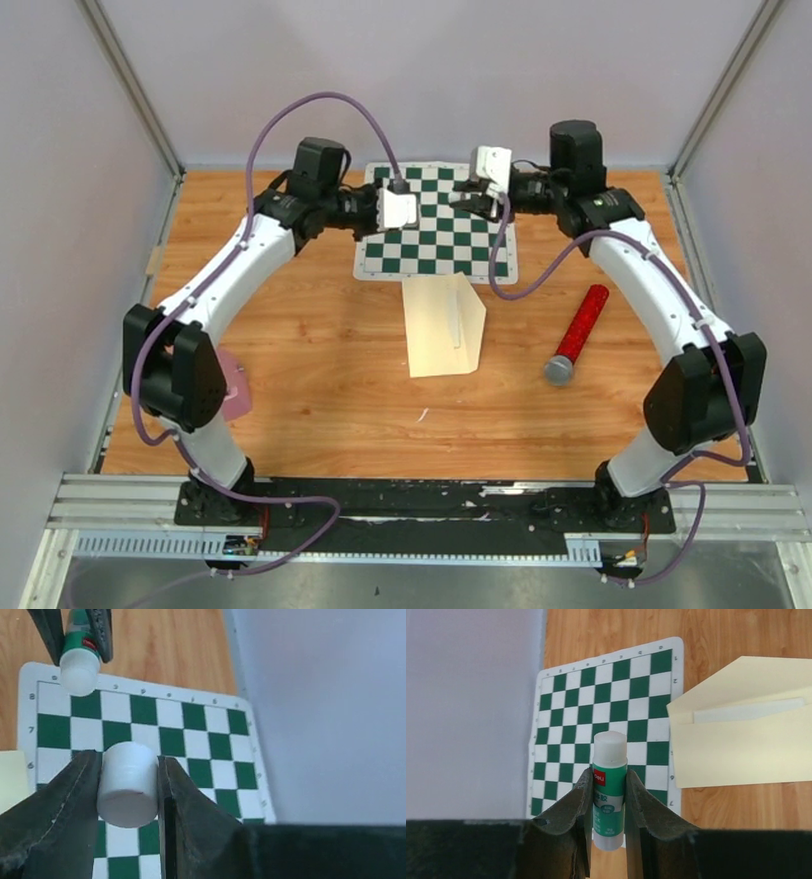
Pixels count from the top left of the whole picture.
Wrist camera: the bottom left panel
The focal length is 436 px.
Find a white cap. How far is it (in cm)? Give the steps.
Pixel: (129, 796)
Endpoints: (127, 741), (127, 827)
Span in pixels = 827 - 741 = 86 px
True span ≈ 2.8 cm
Distance = focal length · true span / span in pixels = 436 · 2.8 / 86 = 14.2 cm
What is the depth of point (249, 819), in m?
0.547
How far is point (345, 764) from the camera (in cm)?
49.7
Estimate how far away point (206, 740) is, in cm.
55.6
